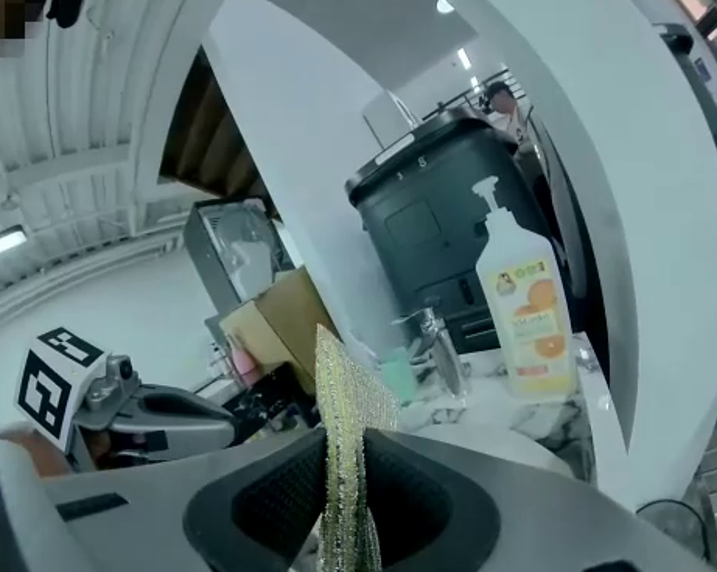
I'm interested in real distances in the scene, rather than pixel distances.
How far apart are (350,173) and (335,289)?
0.729m

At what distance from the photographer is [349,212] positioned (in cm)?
111.1

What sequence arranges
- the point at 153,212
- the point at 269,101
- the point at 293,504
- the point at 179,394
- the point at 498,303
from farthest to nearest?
1. the point at 153,212
2. the point at 269,101
3. the point at 498,303
4. the point at 179,394
5. the point at 293,504

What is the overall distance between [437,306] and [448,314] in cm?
4.4

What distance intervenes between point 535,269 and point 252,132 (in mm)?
1109

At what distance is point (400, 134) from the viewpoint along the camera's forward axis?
1608 mm

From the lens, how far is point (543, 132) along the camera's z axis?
676mm

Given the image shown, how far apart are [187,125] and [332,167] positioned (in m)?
1.483

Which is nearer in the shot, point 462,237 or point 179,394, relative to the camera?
point 179,394

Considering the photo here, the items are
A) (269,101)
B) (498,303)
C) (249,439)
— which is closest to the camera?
(498,303)

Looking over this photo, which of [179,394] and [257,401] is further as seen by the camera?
[257,401]

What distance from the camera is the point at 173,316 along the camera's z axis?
2.624 metres

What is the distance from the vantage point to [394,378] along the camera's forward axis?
0.434 m

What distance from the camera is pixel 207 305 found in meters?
2.968

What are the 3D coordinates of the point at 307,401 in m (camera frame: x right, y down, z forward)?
(-0.211, 0.473, 0.881)

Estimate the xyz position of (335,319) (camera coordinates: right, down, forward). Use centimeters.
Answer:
(-9.5, 13.5, 93.9)

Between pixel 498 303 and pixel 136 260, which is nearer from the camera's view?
pixel 498 303

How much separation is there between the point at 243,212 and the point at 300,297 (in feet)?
4.002

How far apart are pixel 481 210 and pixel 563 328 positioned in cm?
47.3

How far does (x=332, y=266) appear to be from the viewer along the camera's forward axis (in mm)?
914

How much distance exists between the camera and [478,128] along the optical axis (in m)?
0.579

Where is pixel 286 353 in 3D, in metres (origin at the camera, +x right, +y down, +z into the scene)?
(-0.269, 0.252, 0.836)

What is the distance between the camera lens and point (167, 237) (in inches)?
99.06
